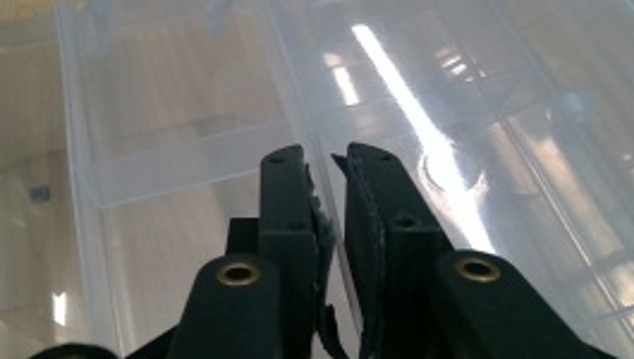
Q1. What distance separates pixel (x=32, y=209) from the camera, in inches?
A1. 11.6 in.

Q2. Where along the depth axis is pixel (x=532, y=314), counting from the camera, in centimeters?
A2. 6.3 cm.

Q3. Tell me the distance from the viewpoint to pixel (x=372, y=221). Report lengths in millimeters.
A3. 83 mm.

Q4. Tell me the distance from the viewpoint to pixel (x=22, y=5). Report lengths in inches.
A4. 14.4 in.

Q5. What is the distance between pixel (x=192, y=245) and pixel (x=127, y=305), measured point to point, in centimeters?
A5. 4.7 cm.

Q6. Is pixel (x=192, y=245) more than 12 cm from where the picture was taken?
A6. Yes.

